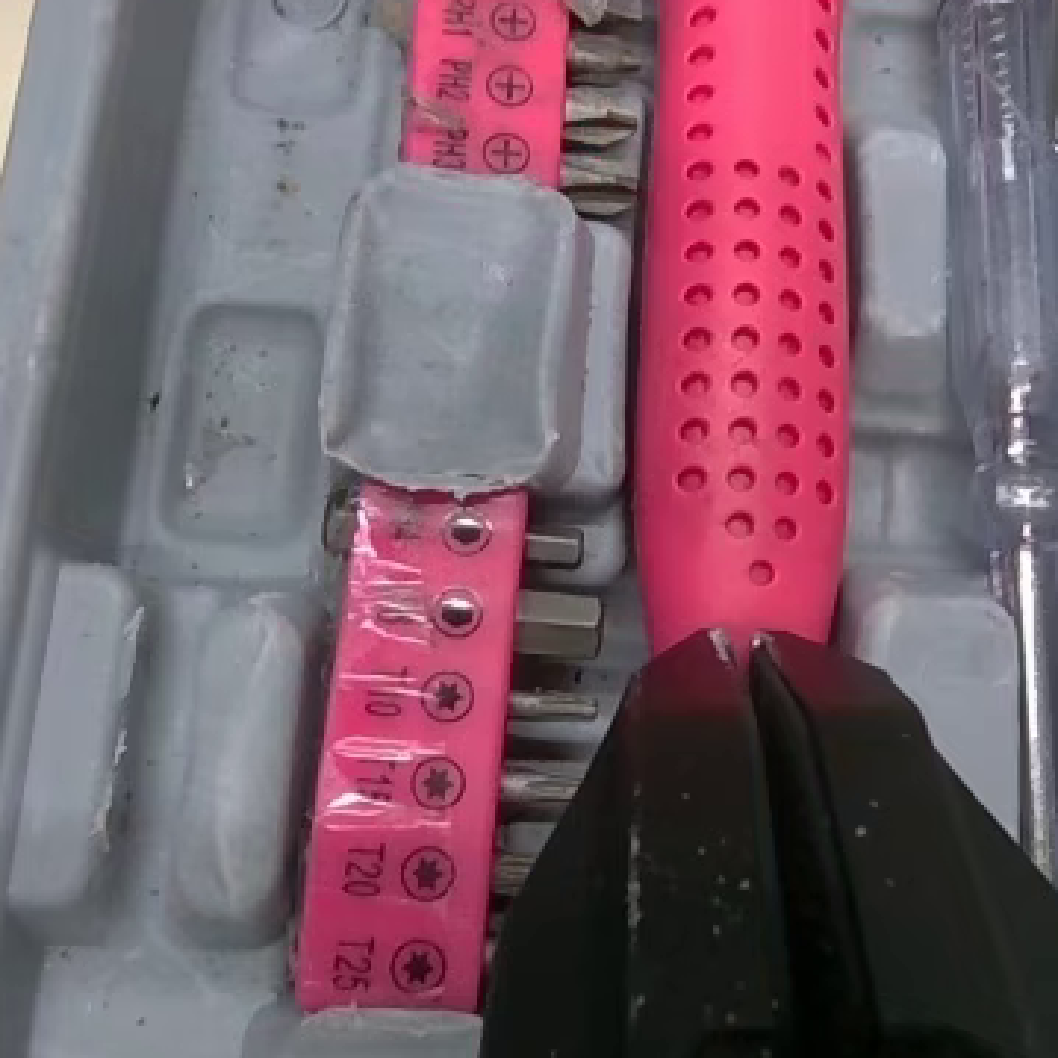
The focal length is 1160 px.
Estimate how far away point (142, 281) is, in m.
0.12
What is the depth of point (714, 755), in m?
0.07
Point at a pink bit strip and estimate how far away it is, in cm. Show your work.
Location: (449, 658)
Edges: (386, 1005), (432, 494)
Size in pixels = √((432 - 386)² + (1005 - 494)²) = 513 px
Real size ≈ 4.5 cm
Distance = focal length · real size / size in pixels = 1160 · 4.5 / 513 = 10.2 cm
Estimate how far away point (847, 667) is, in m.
0.09
